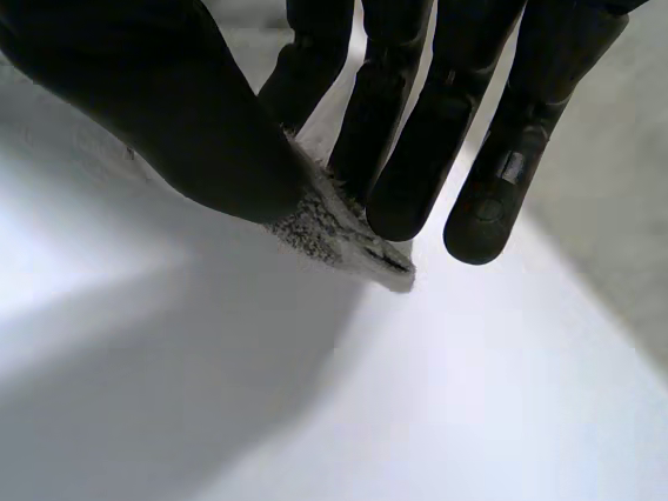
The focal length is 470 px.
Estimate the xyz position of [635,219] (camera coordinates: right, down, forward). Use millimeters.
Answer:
(356, -37, 545)

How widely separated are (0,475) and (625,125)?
24.79 inches

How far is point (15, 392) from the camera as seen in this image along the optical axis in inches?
8.83

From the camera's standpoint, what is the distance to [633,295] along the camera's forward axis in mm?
567

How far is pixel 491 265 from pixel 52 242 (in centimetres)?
42.2

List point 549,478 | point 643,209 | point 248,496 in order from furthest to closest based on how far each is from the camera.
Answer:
point 643,209 > point 549,478 > point 248,496

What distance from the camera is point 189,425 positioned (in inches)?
10.24

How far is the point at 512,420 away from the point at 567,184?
0.32 m

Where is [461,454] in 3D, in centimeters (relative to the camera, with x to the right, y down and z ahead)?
(9.7, 15.5, 35.2)

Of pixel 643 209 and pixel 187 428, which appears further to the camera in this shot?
pixel 643 209

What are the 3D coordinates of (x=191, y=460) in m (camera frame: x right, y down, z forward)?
(-0.078, 0.115, 0.251)

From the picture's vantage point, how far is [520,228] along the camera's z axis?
0.60 m

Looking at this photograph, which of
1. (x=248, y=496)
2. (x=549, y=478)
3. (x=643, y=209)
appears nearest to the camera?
(x=248, y=496)

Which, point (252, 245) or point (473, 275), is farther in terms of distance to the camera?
point (473, 275)

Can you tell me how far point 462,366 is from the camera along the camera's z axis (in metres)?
0.41

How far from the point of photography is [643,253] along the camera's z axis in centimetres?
54.9

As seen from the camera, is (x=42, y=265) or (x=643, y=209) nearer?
(x=42, y=265)

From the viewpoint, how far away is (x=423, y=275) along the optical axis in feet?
1.45

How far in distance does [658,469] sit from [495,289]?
23.8cm

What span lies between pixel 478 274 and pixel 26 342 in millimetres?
406

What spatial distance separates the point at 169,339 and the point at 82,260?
69mm

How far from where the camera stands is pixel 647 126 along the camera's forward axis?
0.52 metres

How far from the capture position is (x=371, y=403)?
33.4 centimetres
